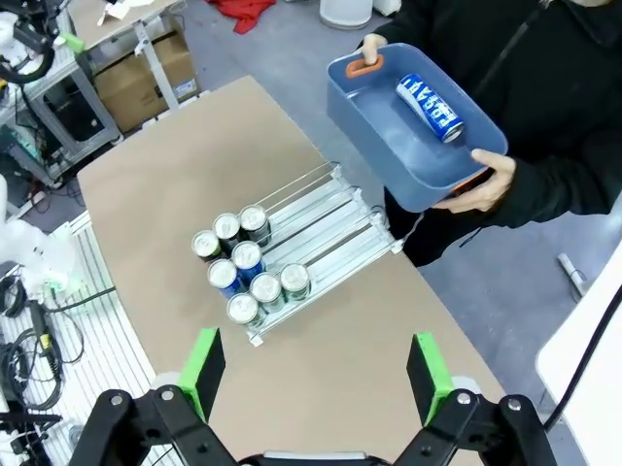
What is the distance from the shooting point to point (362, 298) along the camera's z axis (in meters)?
0.722

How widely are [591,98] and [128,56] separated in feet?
7.122

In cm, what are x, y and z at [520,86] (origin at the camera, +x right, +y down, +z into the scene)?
(35.1, -26.0, 46.6)

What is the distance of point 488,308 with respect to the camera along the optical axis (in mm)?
1613

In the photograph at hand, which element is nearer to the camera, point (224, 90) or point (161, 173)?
point (161, 173)

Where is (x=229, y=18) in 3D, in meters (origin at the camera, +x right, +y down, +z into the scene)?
(-0.641, -1.806, 2.357)

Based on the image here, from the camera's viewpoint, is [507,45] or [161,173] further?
[161,173]

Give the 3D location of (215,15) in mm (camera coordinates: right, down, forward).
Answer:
(-783, -1896, 2395)

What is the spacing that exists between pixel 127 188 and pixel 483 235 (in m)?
1.687

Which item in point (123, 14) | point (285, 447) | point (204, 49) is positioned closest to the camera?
point (285, 447)

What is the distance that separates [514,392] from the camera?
145.6 centimetres

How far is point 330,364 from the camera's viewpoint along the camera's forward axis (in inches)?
26.52

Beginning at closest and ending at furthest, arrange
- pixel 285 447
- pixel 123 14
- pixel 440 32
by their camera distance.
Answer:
pixel 440 32 → pixel 285 447 → pixel 123 14

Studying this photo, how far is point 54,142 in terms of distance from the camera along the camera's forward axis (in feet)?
5.376

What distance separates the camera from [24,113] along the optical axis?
1503 mm

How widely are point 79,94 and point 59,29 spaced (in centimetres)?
203.1

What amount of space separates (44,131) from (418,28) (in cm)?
216.9

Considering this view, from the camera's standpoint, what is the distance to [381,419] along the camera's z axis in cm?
63.2

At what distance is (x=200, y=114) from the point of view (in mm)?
901

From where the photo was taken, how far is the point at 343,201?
2.612ft

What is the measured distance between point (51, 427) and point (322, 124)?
6.373 feet

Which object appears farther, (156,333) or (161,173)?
(161,173)

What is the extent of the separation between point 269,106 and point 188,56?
4.040 feet
